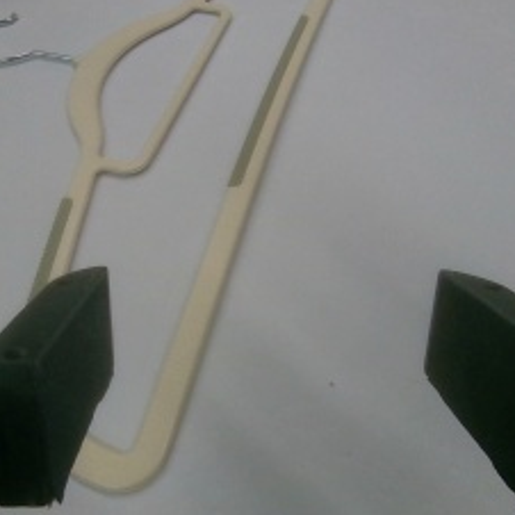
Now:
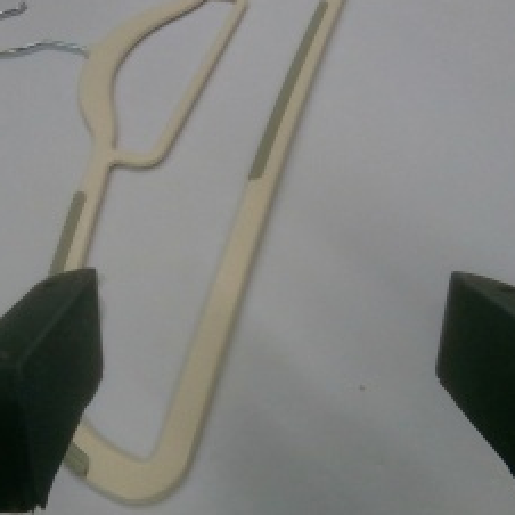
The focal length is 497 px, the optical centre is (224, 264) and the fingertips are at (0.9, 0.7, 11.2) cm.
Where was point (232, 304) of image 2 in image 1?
[211, 305]
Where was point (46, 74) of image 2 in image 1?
[36, 83]
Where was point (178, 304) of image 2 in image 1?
[160, 305]
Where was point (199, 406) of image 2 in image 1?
[178, 401]
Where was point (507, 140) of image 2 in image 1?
[488, 147]
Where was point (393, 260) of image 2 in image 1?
[375, 262]
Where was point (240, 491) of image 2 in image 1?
[216, 481]
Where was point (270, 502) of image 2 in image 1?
[244, 492]
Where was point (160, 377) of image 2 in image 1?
[141, 373]
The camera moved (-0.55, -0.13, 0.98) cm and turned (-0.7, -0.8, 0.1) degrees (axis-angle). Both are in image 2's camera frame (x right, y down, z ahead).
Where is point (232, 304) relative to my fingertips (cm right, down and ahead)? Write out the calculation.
Same point in image 1: (211, 305)
Lens distortion: small
Corrected for the turn = (211, 305) rotated by (0.7, 0.8, -0.1) degrees = (218, 299)
Disparity in x = 218 - 232 = -14 px
Pixels from centre = 218 - 224 = -6 px
Depth = (focal length * move right - pixels from centre * move ahead) / disparity = (497 * (-0.55) - (-6) * 0.98) / (-14) = (-273.35 - (-5.88)) / (-14) = -267.47 / (-14) = 19.1 cm
Right of the camera = (x - centre x) * depth / focal length = (232 - 224) * 19.1 / 497 = 0.3 cm
Down from the camera = (y - centre y) * depth / focal length = (304 - 264) * 19.1 / 497 = 1.5 cm
From the fingertips = (right, down, depth) - fingertips = (0.3, 1.5, 19.1) - (0.9, 0.7, 11.2) = (-0.6, 0.8, 7.9) cm
Between the fingers? no
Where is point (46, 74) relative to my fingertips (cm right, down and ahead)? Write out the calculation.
Same point in image 1: (36, 83)
Lens distortion: small
Corrected for the turn = (36, 83) rotated by (0.7, 0.8, -0.1) degrees = (43, 77)
Disparity in x = 43 - 46 = -3 px, too small to triangulate
Estimated depth ~ 27.7 cm
Right of the camera = (x - centre x) * depth / focal length = (46 - 224) * 27.7 / 497 = -9.9 cm
Down from the camera = (y - centre y) * depth / focal length = (74 - 264) * 27.7 / 497 = -10.6 cm
From the fingertips = (right, down, depth) - fingertips = (-9.9, -10.6, 27.7) - (0.9, 0.7, 11.2) = (-10.8, -11.3, 16.5) cm
Between the fingers? no
